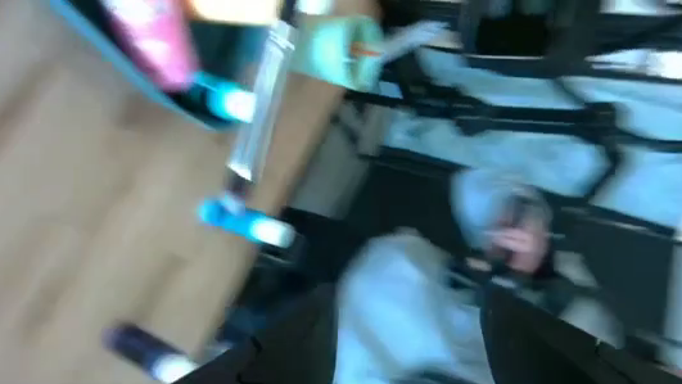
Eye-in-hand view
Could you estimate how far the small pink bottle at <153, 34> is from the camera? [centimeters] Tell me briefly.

Depth: 30.9 cm.

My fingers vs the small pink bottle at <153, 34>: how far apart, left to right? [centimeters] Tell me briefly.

About 17.4 cm left.

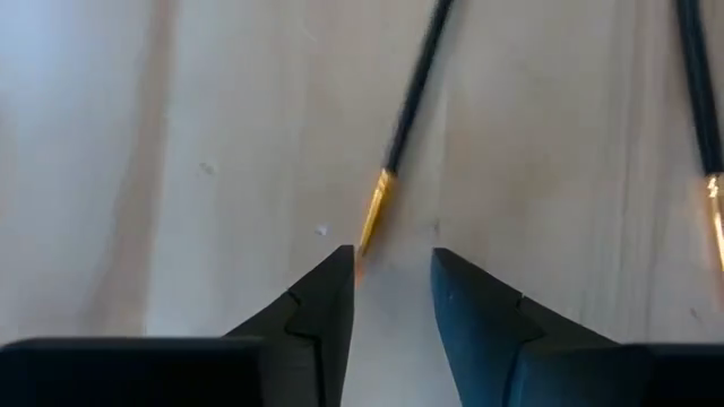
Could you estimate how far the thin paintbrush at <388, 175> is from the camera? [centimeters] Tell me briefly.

Depth: 10.9 cm.

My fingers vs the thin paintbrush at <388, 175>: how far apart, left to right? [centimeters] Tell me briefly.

About 0.3 cm left.

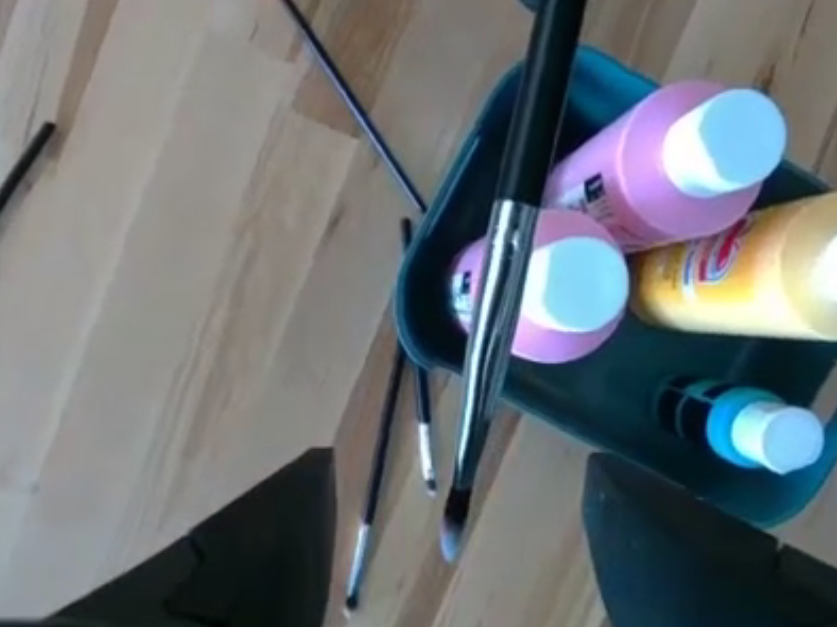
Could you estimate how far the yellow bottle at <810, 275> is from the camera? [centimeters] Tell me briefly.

Depth: 22.0 cm.

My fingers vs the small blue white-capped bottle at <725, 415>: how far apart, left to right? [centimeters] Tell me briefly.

About 12.8 cm right.

